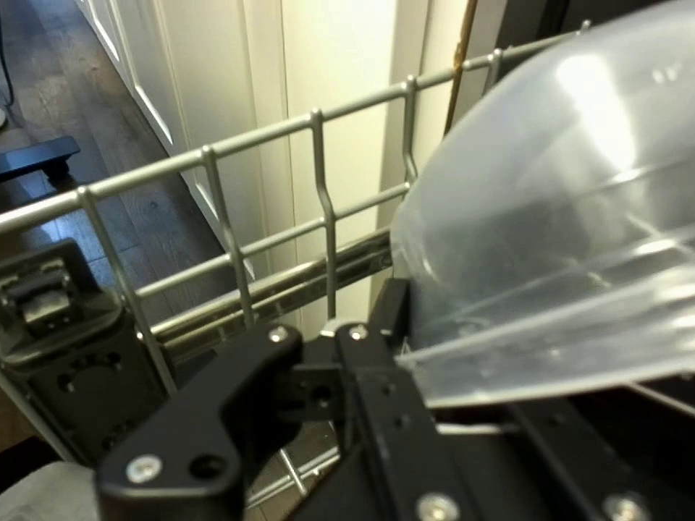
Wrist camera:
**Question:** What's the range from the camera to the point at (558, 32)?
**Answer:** ~25.6 cm

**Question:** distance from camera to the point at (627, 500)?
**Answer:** ~7.3 cm

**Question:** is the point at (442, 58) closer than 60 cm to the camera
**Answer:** Yes

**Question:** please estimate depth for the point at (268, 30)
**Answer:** ~42.7 cm

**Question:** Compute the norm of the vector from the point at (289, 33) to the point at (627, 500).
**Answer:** ~39.3 cm

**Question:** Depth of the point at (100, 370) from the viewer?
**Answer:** ~19.3 cm

